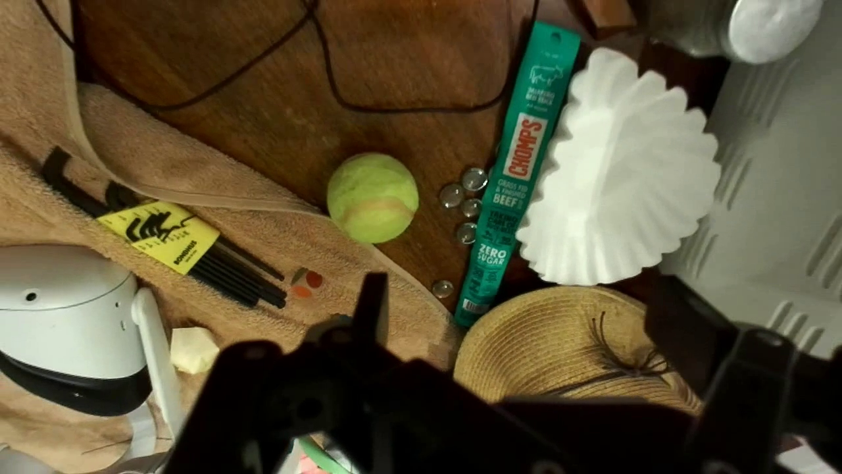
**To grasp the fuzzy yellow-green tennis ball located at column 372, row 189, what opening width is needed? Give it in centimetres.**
6 cm

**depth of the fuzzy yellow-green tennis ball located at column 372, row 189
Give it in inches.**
12 in

